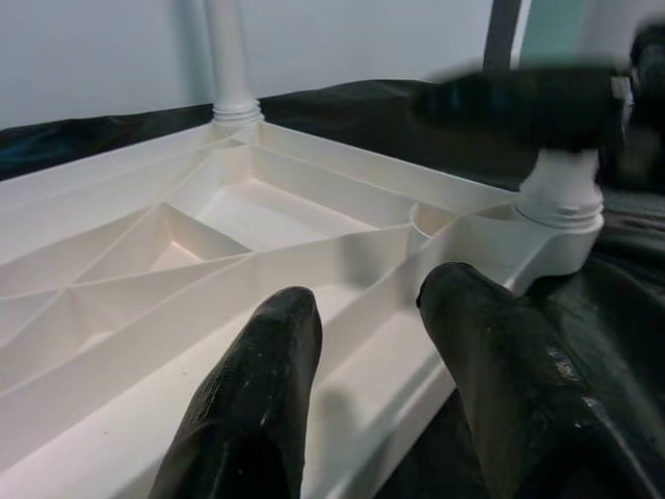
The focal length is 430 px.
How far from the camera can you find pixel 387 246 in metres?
0.245

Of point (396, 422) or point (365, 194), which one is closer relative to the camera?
point (396, 422)

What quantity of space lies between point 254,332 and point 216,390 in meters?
0.014

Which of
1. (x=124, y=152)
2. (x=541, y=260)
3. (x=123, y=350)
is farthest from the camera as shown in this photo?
(x=124, y=152)

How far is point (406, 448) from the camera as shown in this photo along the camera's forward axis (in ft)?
0.486

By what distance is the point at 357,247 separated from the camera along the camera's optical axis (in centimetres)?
23.9

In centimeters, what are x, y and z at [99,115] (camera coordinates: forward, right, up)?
(46.9, -27.1, 16.0)

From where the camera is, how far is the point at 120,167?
303mm

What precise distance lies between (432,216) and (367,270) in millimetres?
58

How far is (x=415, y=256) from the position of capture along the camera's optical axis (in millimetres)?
217

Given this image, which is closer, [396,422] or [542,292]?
[396,422]

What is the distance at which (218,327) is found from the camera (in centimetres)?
20.9

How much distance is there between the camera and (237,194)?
1.169 feet

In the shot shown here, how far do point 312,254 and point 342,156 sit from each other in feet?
0.401

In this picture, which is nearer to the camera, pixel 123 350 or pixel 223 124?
pixel 123 350

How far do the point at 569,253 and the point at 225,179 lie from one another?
0.275m

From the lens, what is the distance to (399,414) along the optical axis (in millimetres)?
139

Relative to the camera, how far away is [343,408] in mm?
169

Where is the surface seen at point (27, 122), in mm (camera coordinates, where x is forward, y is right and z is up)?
(435, -328, 142)

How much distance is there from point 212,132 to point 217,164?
0.041 meters

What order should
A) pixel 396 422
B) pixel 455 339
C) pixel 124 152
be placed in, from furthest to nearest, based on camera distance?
pixel 124 152 → pixel 396 422 → pixel 455 339

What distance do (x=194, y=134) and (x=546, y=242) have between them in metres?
0.284

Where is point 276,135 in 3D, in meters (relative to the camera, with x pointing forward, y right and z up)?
(0.367, -0.051, 0.106)
